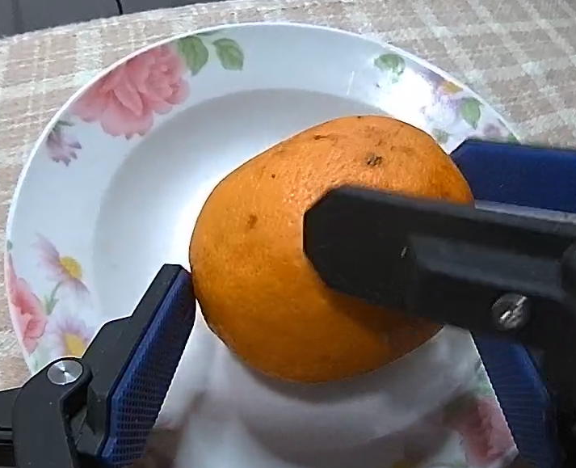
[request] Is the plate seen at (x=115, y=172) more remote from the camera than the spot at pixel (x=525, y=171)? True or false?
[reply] true
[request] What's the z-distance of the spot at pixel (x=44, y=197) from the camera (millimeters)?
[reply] 138 mm, roughly.
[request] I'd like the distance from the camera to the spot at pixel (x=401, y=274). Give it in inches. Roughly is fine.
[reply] Maybe 3 in.
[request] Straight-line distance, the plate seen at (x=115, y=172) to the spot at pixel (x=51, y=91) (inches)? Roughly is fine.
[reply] They're about 3 in apart.
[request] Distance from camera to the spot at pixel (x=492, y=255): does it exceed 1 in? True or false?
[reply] true
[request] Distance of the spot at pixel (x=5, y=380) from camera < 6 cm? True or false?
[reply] false
